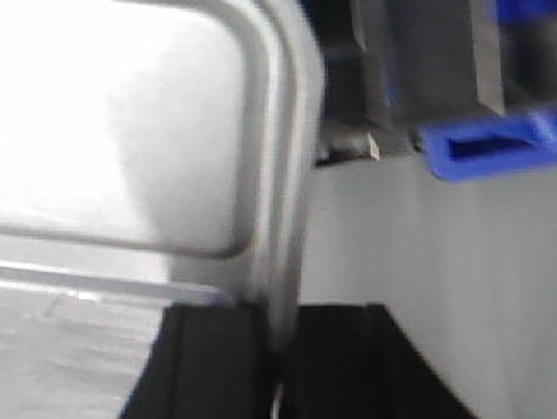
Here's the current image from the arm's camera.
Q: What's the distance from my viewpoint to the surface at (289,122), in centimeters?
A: 12.3 centimeters
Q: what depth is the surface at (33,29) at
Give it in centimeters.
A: 12.5 centimeters
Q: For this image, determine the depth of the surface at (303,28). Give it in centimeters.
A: 11.9 centimeters
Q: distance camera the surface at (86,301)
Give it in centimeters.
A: 13.6 centimeters
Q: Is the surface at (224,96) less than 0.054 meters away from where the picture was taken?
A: nope
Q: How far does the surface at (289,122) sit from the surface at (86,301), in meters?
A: 0.044 meters
